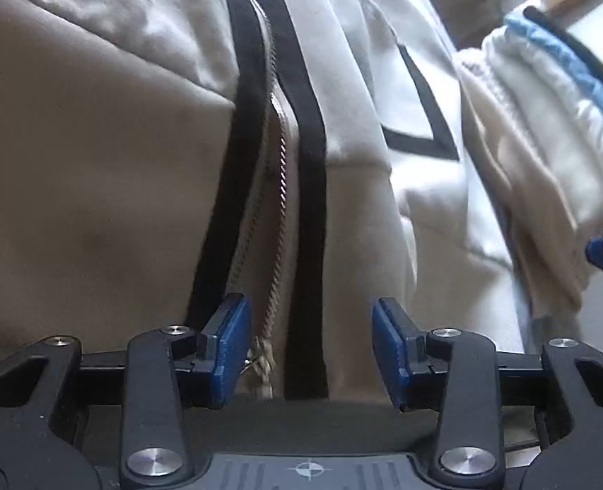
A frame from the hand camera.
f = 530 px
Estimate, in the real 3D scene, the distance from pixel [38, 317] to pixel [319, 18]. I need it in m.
about 0.173 m

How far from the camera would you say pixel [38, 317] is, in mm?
about 120 mm

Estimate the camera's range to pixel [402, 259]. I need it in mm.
about 205 mm

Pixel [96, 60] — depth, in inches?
about 5.0 in

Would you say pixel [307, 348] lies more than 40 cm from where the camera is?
no

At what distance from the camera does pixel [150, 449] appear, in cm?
about 6.7 cm

